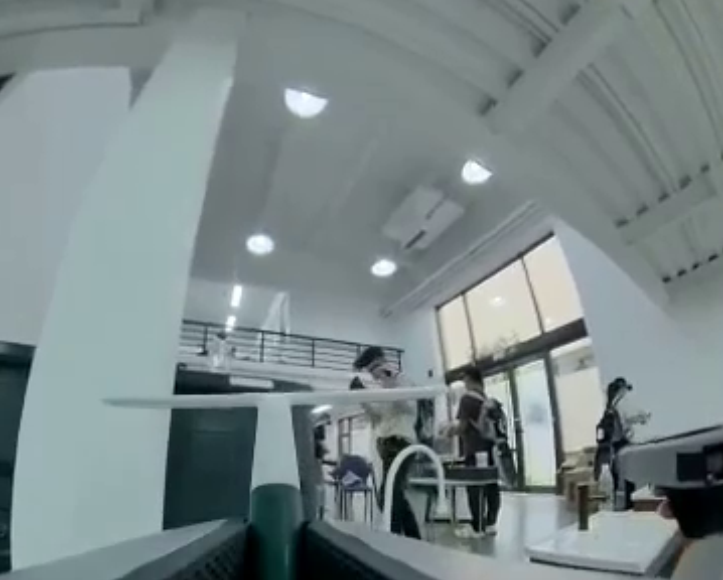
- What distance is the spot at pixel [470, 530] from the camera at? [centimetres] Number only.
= 250.3
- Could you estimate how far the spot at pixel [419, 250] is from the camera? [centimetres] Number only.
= 669.7
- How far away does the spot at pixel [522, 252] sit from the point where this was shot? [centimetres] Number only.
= 627.4
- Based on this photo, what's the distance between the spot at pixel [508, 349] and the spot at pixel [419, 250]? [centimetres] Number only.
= 263.2
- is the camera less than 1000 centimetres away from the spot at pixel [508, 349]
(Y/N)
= Y
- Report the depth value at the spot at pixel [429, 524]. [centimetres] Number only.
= 276.3
